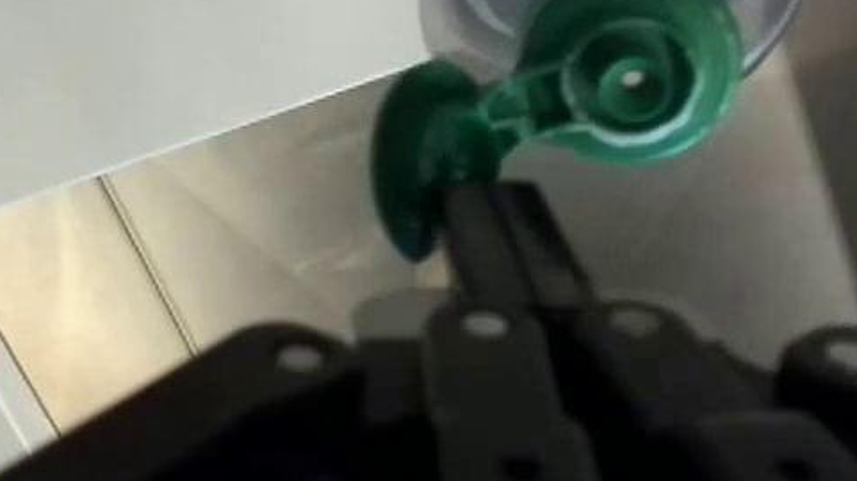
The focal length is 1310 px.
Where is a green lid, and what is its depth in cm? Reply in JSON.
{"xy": [615, 88], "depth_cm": 17.7}
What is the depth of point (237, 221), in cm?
66.7
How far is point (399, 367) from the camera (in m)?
0.13
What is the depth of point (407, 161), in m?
0.17
